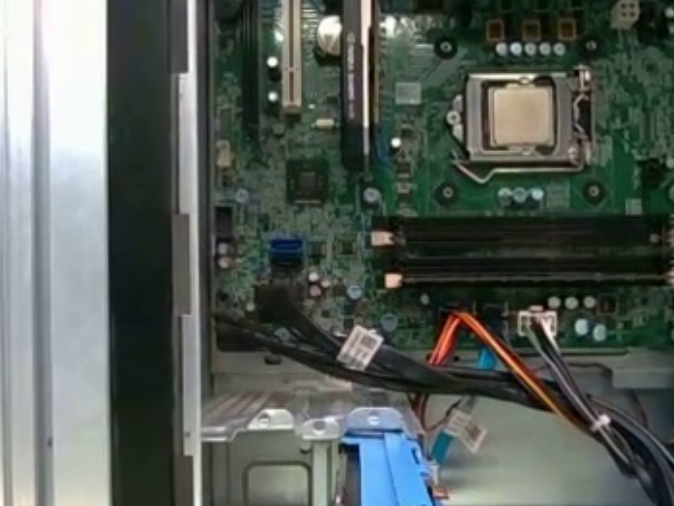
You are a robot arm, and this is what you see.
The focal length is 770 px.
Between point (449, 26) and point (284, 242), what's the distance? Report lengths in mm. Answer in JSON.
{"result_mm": 139}

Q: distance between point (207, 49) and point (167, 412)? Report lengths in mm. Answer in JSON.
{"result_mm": 226}

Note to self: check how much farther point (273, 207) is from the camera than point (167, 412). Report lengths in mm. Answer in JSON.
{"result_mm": 160}

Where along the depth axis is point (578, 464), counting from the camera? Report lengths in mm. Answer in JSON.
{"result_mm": 399}

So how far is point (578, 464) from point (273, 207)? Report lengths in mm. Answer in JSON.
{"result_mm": 211}

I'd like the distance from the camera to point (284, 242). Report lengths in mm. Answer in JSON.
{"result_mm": 387}

